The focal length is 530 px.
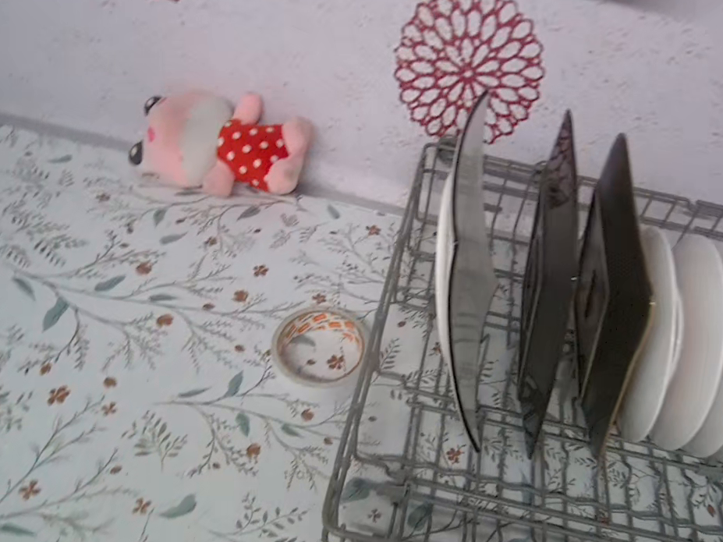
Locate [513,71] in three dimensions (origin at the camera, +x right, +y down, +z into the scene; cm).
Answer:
(17.6, -21.0, 58.9)

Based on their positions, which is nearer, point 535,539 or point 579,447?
point 535,539

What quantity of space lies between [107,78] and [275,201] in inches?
10.22

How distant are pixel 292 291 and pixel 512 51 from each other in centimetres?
34.5

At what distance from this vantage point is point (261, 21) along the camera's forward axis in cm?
63.0

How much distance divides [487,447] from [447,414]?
46mm

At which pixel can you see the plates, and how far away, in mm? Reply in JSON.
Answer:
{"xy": [714, 352], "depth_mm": 349}

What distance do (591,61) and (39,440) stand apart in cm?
62.5

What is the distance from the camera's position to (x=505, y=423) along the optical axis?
47.9cm

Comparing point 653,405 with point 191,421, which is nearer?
point 653,405

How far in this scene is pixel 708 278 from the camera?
0.370 m

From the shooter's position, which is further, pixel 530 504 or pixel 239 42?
pixel 239 42

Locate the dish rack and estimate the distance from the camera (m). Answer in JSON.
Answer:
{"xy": [618, 508], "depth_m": 0.414}

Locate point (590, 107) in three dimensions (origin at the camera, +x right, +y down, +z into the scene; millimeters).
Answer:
(268, -177, 588)

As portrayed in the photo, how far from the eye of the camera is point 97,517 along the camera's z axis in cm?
41.3

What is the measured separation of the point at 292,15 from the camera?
616mm

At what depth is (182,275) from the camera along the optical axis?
589 millimetres

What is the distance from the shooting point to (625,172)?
39.6 cm

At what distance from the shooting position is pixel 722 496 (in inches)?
16.94
